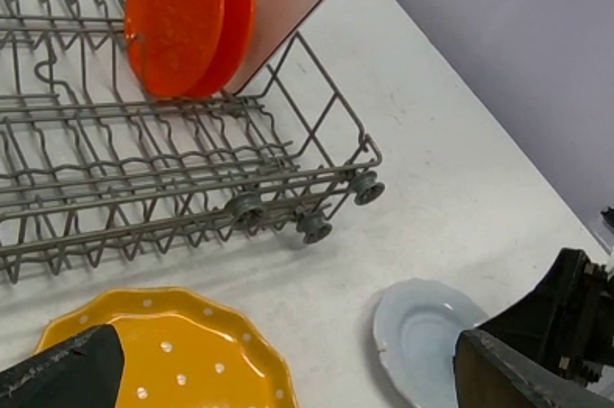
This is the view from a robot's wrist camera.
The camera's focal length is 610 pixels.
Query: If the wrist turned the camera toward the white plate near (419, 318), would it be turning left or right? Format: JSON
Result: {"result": "right"}
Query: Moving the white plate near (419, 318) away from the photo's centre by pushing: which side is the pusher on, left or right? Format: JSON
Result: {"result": "left"}
